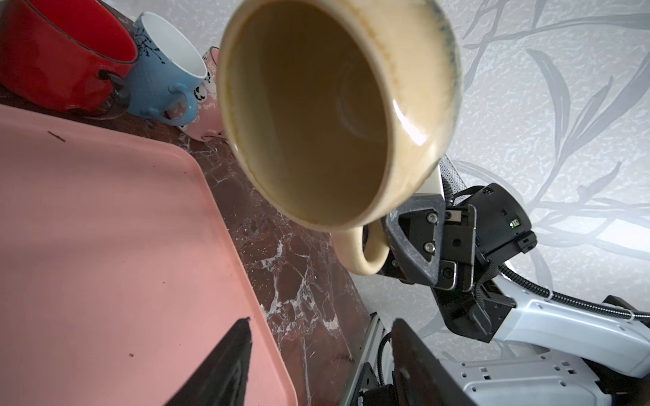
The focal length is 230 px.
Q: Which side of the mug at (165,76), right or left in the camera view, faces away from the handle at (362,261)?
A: left
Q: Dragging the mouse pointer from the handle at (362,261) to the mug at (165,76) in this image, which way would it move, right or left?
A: left
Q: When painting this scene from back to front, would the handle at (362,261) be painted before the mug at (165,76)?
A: no
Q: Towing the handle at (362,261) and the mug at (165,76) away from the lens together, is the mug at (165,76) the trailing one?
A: no
